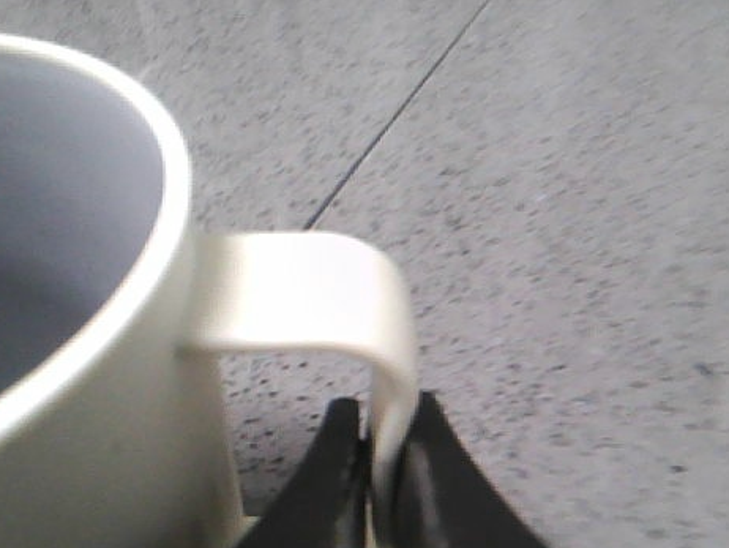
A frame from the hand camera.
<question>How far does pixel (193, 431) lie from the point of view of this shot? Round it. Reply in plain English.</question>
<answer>Its depth is about 10cm.</answer>
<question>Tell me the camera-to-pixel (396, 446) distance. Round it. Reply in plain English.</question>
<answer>Roughly 10cm.</answer>
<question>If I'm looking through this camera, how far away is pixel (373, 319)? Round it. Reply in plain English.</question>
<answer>That's 9cm.</answer>
